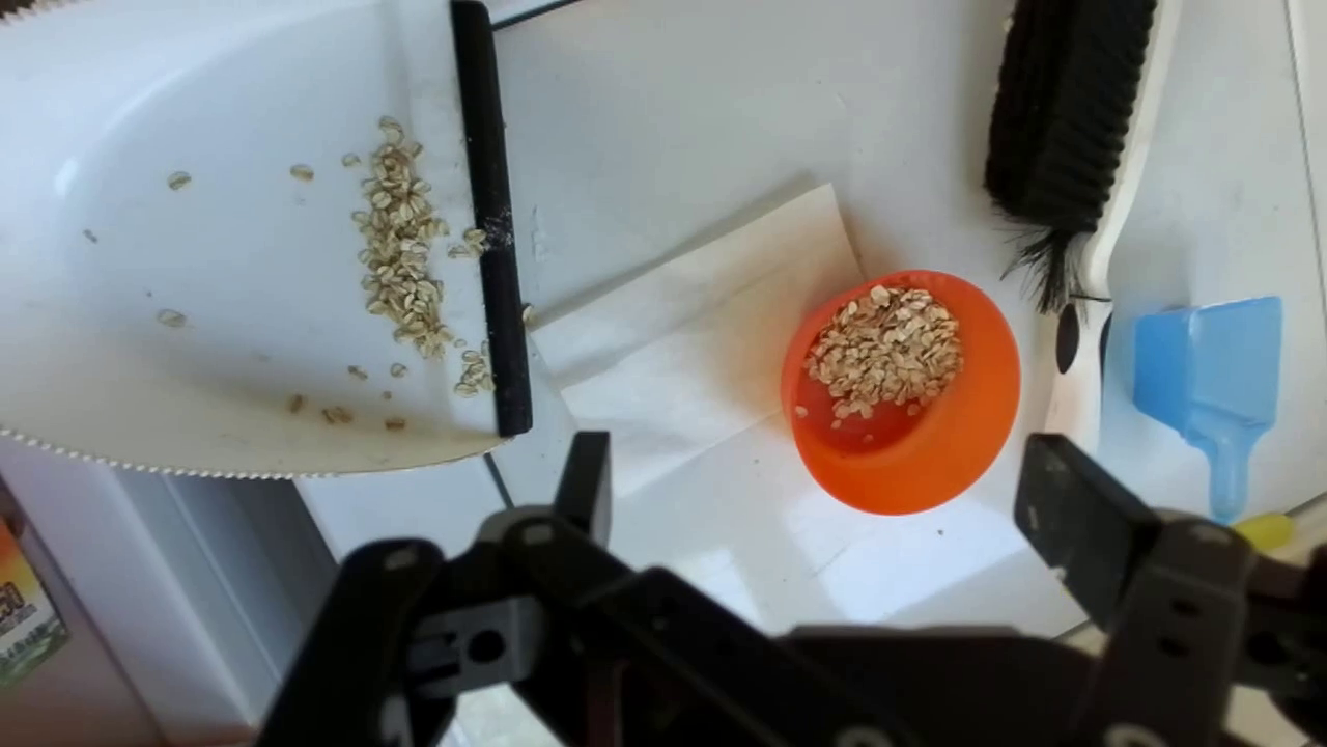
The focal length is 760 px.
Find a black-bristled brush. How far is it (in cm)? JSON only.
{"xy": [1064, 115], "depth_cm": 37.1}
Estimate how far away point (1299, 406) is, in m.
0.487
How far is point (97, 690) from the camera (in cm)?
35.7
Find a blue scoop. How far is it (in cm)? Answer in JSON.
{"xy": [1223, 358], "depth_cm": 41.4}
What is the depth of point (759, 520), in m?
0.415
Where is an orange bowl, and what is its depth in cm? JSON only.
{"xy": [897, 490], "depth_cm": 40.5}
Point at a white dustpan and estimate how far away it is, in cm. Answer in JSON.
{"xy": [237, 258], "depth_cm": 33.5}
